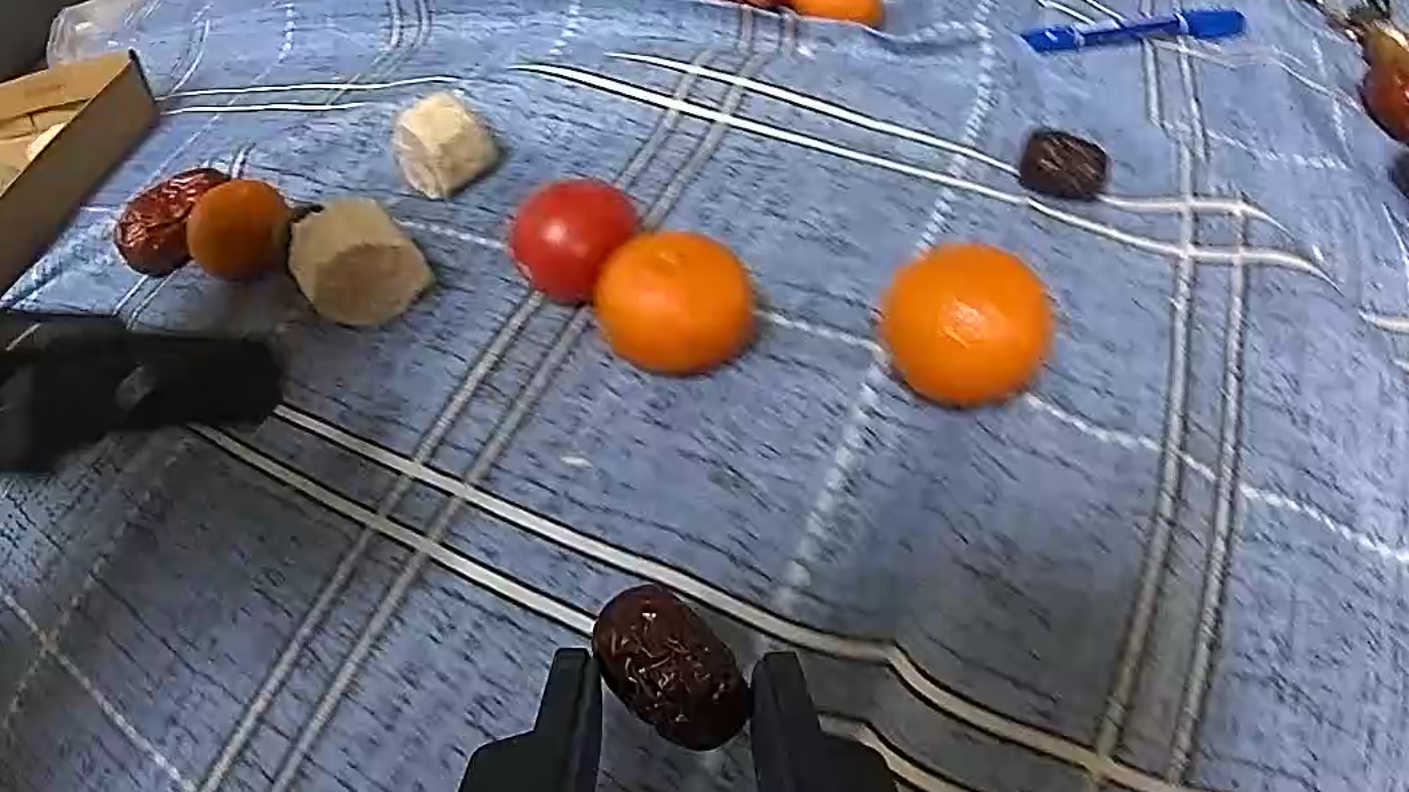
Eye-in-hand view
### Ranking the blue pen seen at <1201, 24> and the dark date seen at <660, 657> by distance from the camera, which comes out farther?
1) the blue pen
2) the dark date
1) the blue pen

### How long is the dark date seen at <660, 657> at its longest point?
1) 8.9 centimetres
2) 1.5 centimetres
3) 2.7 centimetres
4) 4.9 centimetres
3) 2.7 centimetres

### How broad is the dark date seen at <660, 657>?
1.7 centimetres

